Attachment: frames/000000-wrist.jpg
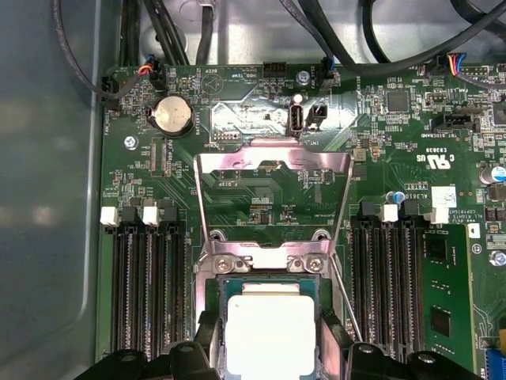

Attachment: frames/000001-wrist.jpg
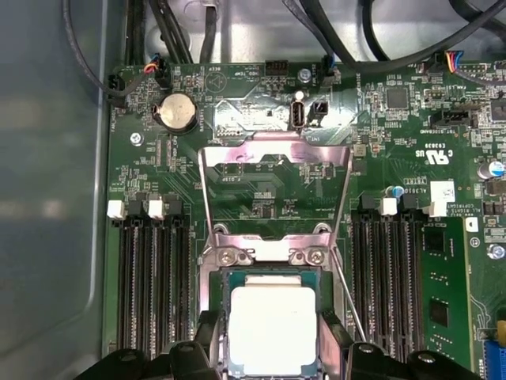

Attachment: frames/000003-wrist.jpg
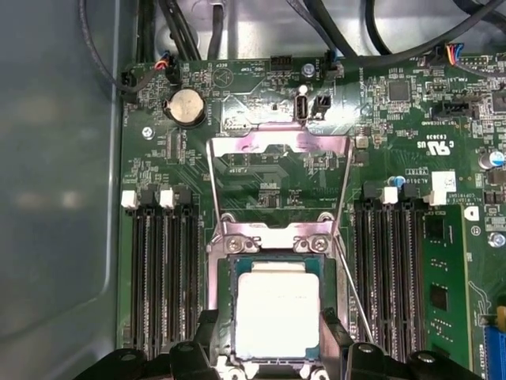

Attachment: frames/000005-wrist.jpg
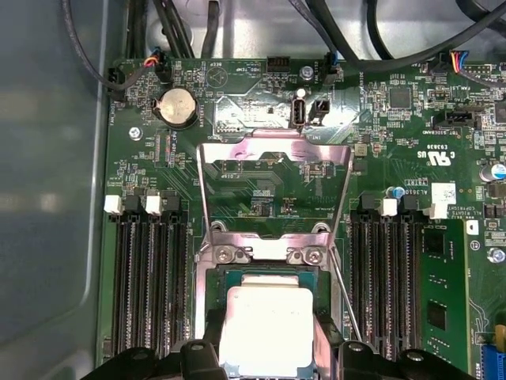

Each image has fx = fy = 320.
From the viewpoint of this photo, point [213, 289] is 16.4 centimetres away.
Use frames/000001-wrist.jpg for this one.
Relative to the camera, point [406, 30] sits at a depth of 19.3 centimetres.
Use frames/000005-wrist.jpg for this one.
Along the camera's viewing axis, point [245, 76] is 17.6 centimetres out.
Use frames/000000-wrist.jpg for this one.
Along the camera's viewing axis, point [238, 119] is 17.2 centimetres out.
